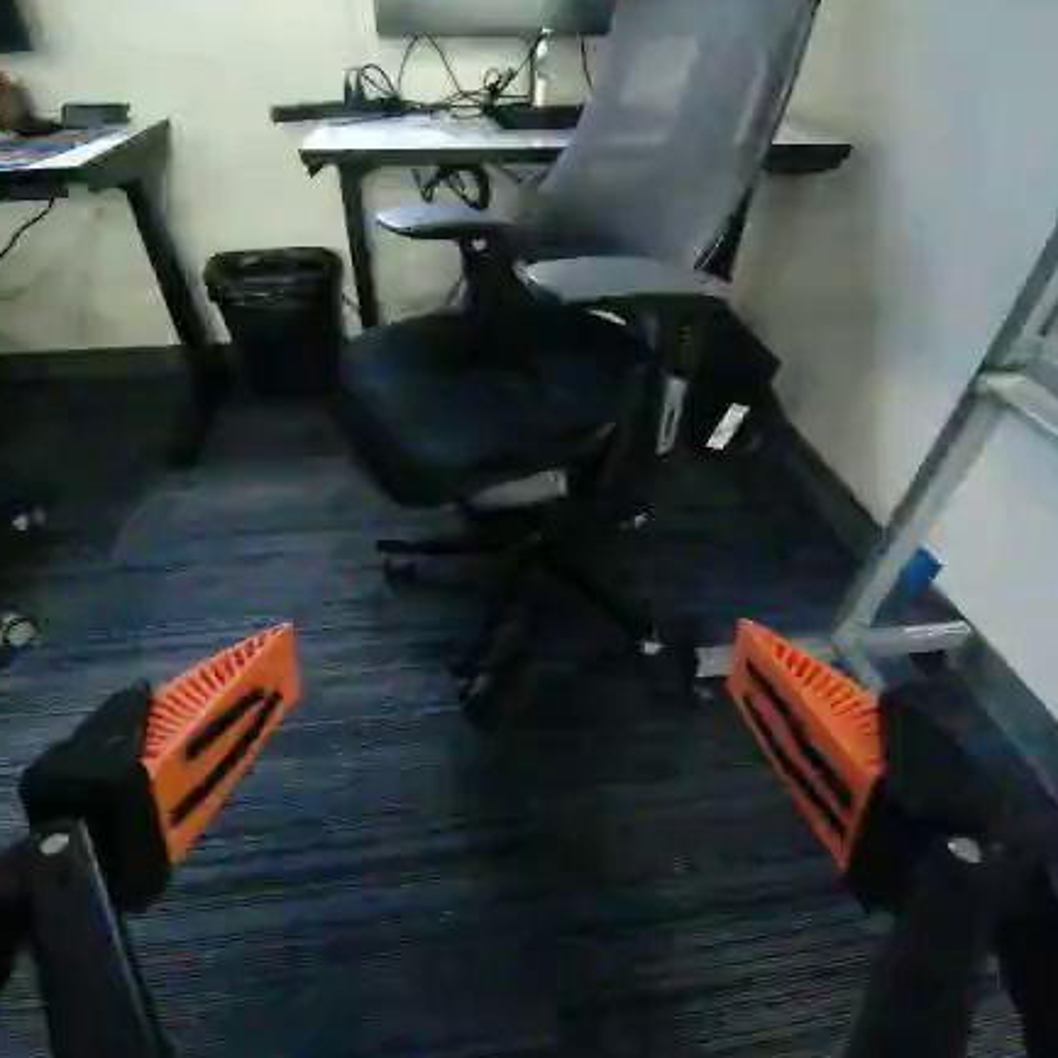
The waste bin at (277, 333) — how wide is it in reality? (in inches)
Somewhere near 13.4 inches.
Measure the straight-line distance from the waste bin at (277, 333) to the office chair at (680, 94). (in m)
Best guess: 1.361 metres.
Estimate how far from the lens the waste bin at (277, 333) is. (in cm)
177.5 centimetres or so.
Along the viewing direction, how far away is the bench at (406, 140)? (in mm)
Maybe 1311 millimetres.
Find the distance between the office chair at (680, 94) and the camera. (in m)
The office chair at (680, 94) sits about 0.773 metres away.
